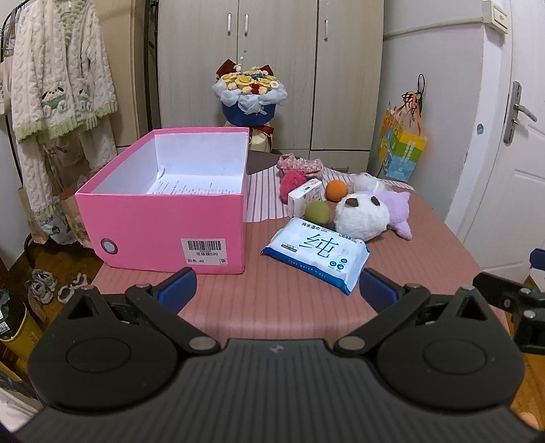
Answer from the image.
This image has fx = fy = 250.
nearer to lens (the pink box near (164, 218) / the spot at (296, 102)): the pink box near (164, 218)
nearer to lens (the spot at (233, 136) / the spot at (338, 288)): the spot at (338, 288)
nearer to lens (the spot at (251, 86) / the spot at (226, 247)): the spot at (226, 247)
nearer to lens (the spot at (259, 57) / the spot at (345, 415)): the spot at (345, 415)
